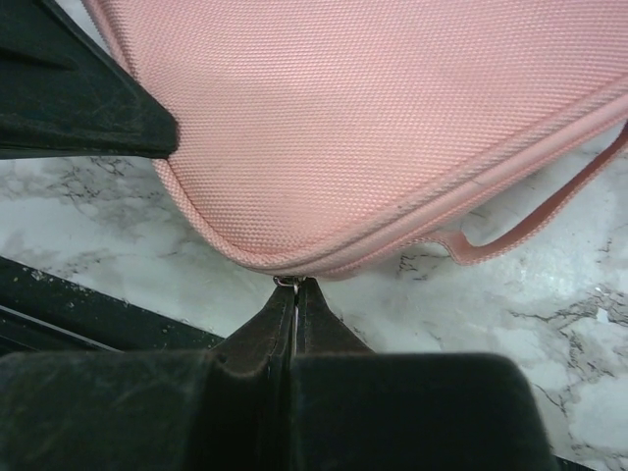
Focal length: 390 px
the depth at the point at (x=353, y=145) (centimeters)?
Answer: 11.7
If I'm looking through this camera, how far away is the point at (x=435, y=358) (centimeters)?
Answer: 3.4
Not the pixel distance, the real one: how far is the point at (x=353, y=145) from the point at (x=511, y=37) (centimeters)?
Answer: 5.9
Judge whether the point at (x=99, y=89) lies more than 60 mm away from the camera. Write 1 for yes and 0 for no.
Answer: 1
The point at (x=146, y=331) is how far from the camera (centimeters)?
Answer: 22.4
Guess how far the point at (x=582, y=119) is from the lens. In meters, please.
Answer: 0.107
